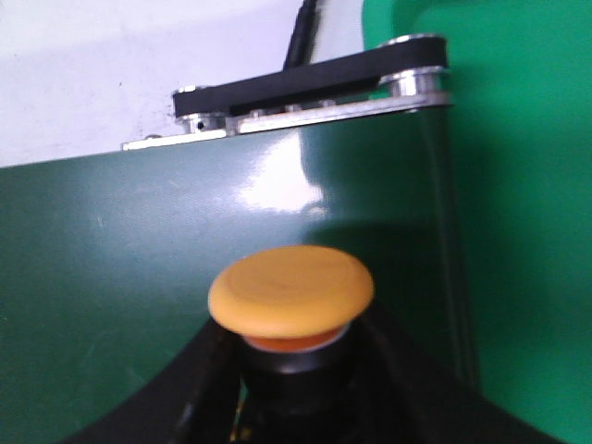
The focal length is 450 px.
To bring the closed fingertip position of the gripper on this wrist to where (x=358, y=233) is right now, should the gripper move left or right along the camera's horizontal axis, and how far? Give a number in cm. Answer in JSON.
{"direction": "right", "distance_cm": 2.2}

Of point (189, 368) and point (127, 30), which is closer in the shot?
point (189, 368)

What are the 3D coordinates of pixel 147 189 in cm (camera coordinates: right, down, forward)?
(-5.9, -0.9, 18.6)

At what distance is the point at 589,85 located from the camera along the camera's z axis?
0.733 ft

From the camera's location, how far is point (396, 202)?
17.3 centimetres

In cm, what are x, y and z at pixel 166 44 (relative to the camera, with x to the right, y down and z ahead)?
(-7.1, -9.4, 25.8)

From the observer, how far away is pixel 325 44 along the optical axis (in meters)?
0.247

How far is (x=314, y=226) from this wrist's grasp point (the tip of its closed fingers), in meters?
0.066

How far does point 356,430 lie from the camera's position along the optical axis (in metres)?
0.091

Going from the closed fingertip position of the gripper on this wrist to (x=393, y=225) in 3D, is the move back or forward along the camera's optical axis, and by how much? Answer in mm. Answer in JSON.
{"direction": "forward", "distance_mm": 57}

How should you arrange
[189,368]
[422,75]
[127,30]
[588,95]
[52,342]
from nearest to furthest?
1. [189,368]
2. [422,75]
3. [52,342]
4. [588,95]
5. [127,30]

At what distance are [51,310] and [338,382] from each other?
0.149 metres

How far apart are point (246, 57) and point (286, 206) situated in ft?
0.375

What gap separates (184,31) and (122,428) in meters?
0.236

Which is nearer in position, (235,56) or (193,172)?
(193,172)

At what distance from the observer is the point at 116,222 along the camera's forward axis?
188mm

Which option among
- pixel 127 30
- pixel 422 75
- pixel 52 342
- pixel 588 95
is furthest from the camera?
pixel 127 30

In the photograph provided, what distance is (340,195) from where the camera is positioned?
6.91 inches

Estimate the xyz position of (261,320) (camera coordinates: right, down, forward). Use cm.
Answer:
(-0.6, 2.1, 8.9)

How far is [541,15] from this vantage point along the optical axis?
0.226 meters

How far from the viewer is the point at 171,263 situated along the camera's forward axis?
18.6cm

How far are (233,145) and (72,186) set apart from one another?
0.070 m

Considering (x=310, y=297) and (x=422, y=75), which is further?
(x=422, y=75)

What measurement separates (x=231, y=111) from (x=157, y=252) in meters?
0.069

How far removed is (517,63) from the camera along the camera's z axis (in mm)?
228

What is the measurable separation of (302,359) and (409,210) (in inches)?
3.80

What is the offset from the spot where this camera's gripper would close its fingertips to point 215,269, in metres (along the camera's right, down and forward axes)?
(-0.034, -0.008, 0.067)
